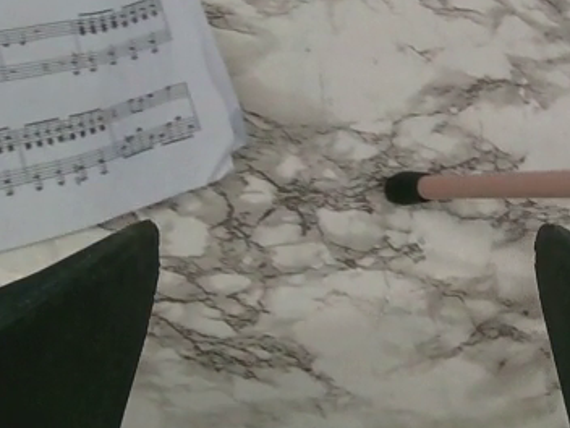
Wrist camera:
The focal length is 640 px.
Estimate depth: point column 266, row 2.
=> 37.3 centimetres.
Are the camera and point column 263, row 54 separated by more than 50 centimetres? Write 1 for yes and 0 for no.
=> 0
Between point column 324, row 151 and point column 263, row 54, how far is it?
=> 6.7 centimetres.
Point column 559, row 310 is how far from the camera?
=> 12.7 centimetres.
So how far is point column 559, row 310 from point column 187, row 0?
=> 28.3 centimetres.
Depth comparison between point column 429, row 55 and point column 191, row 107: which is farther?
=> Point column 429, row 55.
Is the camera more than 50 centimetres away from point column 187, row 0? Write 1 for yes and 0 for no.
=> 0
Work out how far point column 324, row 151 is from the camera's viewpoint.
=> 36.5 centimetres.
